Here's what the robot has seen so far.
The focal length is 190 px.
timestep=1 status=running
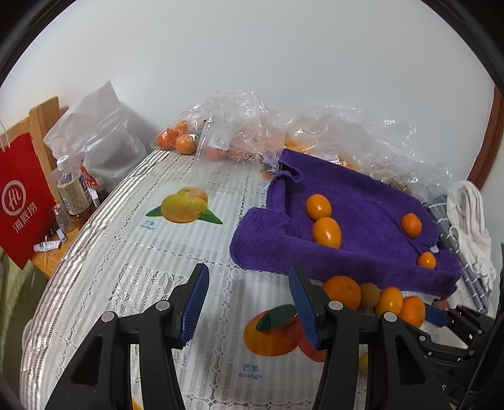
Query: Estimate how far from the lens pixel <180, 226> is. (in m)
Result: approx. 0.197 m
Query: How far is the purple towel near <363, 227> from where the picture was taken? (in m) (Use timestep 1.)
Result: approx. 0.242 m
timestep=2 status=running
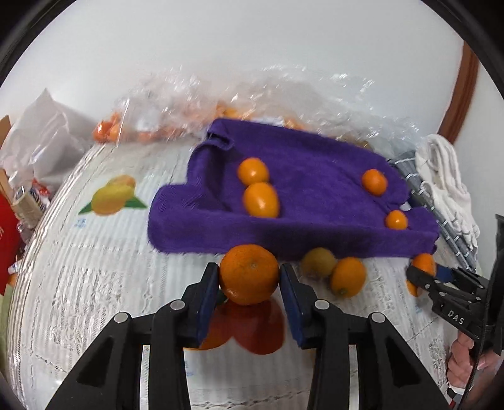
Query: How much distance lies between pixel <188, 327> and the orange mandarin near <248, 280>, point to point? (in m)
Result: approx. 0.047 m
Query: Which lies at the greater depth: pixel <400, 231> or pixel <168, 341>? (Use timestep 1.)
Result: pixel <400, 231>
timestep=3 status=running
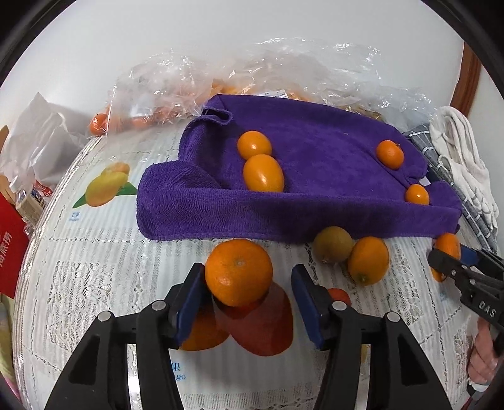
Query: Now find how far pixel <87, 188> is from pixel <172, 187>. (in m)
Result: approx. 0.145 m
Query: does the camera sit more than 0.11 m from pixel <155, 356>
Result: no
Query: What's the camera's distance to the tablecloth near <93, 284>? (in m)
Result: approx. 0.105 m
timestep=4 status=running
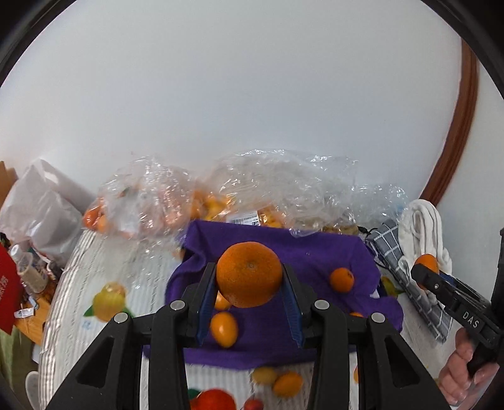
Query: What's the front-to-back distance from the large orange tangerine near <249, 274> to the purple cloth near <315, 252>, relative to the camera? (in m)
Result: approx. 0.236 m
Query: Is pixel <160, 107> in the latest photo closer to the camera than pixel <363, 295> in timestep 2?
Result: no
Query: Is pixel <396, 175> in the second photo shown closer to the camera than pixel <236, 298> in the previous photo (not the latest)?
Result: no
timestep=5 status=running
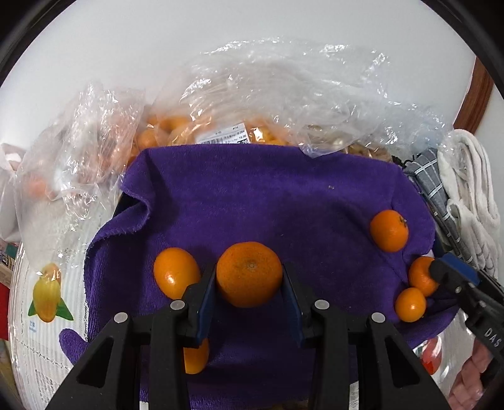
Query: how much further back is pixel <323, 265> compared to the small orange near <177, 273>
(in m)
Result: approx. 0.038 m
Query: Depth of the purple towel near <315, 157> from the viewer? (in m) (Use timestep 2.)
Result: approx. 0.299 m
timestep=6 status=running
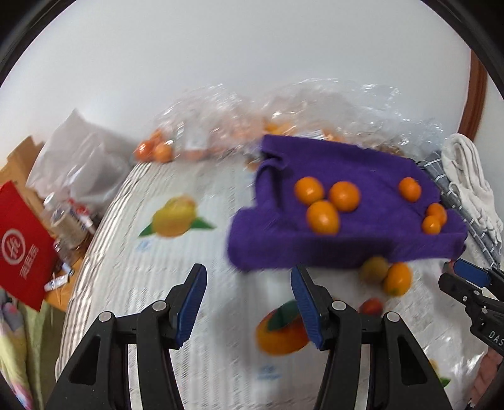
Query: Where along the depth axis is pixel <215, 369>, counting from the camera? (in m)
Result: approx. 0.111 m
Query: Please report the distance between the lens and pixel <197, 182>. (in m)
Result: approx. 0.262 m
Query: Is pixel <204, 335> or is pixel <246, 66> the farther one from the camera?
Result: pixel <246, 66>
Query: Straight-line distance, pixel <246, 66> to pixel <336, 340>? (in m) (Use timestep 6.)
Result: approx. 0.417 m
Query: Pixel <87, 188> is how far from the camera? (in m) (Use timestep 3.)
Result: approx. 0.162 m
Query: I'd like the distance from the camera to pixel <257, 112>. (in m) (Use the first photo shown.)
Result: approx. 0.302 m
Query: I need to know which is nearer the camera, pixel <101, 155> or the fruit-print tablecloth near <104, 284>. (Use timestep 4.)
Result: the fruit-print tablecloth near <104, 284>
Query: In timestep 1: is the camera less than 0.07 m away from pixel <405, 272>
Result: no
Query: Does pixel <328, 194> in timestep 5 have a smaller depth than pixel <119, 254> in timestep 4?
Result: yes
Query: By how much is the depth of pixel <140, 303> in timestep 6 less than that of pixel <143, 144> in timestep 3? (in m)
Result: 0.068 m
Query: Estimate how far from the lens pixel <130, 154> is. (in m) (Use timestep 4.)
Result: approx. 0.333 m
